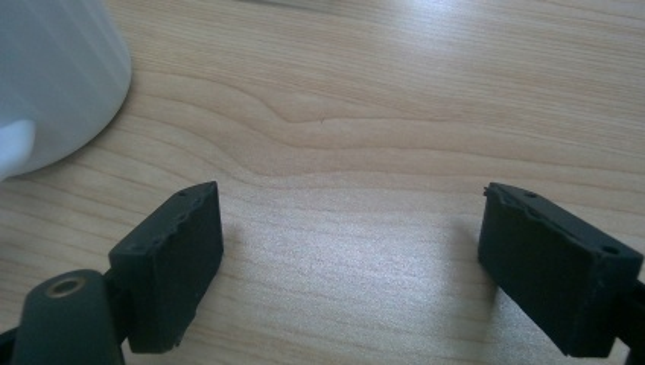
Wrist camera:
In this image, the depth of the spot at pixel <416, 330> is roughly 9 centimetres.
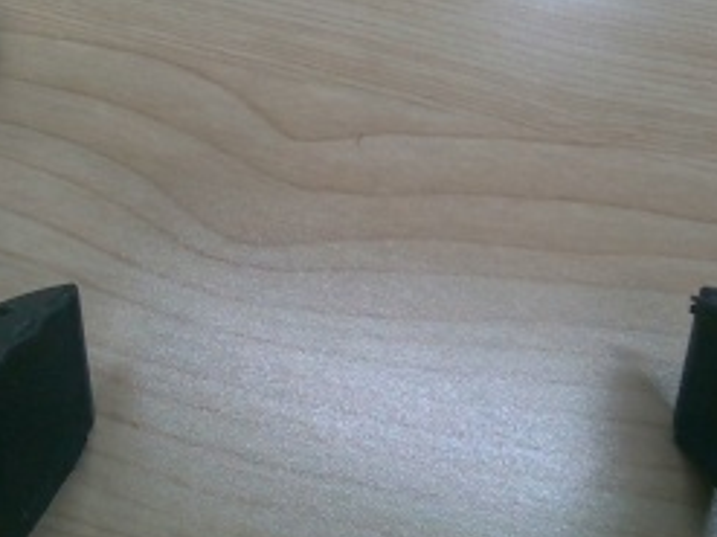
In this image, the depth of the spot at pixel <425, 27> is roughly 14 centimetres.
